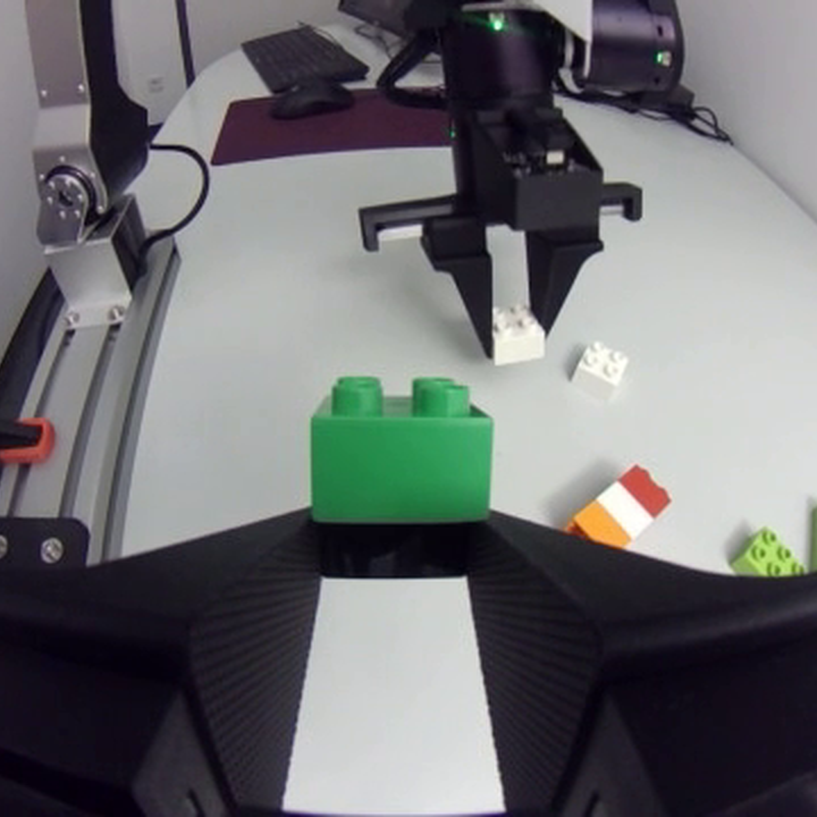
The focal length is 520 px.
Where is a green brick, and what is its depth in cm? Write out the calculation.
Pixel: (400, 445)
Edge pixels: (312, 450), (491, 450)
Size in pixels = 491 - 312 = 179 px
True size ≈ 3.1 cm
Distance from the camera = focal length × true size / size in pixels = 520 × 3.1 / 179 = 9.0 cm
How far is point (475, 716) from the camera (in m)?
0.215
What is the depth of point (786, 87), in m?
0.575
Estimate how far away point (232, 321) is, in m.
0.384
